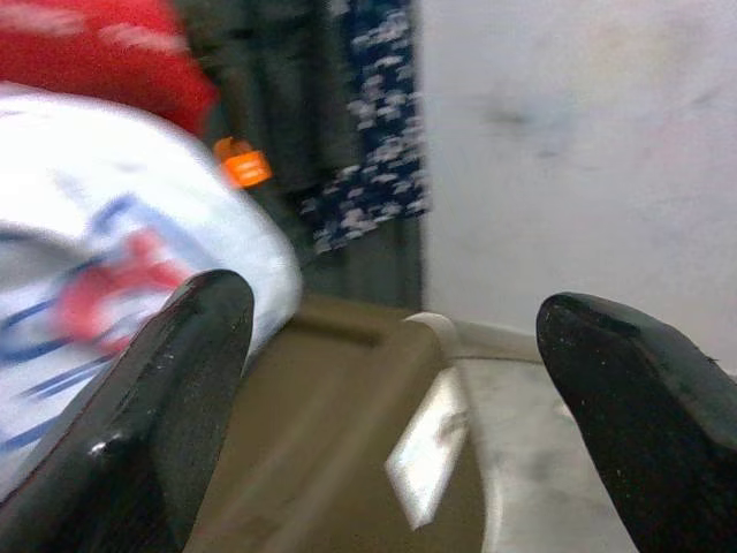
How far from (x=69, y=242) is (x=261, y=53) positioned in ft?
2.167

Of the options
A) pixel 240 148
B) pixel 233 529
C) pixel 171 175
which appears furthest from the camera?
pixel 240 148

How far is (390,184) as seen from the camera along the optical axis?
1.075m

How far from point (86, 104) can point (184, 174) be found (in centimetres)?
7.9

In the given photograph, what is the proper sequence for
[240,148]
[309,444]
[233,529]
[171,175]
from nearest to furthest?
[233,529] < [309,444] < [171,175] < [240,148]

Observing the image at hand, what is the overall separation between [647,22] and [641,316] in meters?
1.191

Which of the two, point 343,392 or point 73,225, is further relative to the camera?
point 343,392

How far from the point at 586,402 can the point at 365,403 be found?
213 mm

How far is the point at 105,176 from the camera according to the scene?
0.278 meters

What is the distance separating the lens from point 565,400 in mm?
92

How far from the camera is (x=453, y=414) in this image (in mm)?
364

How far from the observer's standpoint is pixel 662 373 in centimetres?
6.6

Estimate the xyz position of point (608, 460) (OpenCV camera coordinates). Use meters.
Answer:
(0.039, 0.031, 0.078)

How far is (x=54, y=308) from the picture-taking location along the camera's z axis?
23.3 cm

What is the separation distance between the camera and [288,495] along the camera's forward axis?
0.737ft

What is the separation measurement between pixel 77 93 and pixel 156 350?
337 mm

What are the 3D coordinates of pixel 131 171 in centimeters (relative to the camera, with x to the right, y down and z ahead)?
(-15.4, -6.7, 30.1)

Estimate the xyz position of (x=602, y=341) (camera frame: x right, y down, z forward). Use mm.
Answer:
(39, 11, 79)

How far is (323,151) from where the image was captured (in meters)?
0.798

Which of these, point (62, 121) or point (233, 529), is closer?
point (233, 529)

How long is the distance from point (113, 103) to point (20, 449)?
0.246 metres

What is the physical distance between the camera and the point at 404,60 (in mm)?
1010

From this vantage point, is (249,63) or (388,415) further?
(249,63)
